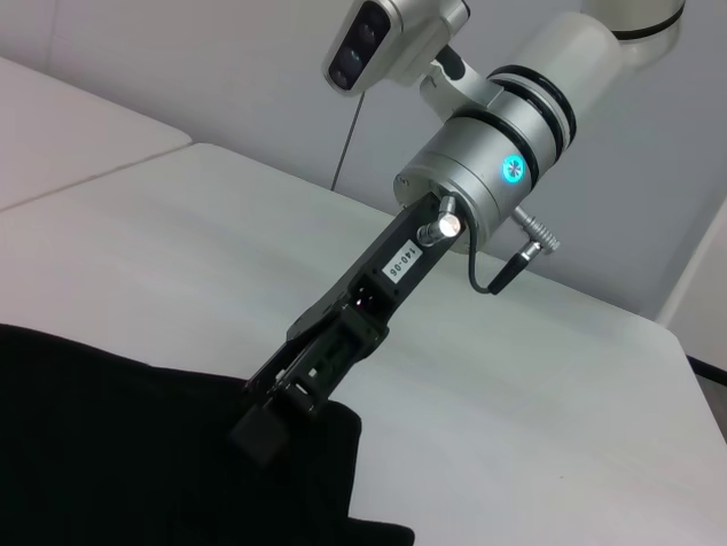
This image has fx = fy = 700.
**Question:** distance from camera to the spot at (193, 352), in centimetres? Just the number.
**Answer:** 43.4

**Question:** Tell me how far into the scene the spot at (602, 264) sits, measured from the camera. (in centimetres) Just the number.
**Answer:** 79.5

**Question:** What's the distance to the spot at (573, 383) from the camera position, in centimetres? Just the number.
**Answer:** 57.4

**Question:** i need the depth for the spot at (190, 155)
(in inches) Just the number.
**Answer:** 29.6

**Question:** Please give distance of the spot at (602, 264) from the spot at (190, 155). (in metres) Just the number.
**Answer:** 0.472

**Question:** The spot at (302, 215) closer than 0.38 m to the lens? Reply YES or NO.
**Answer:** NO.

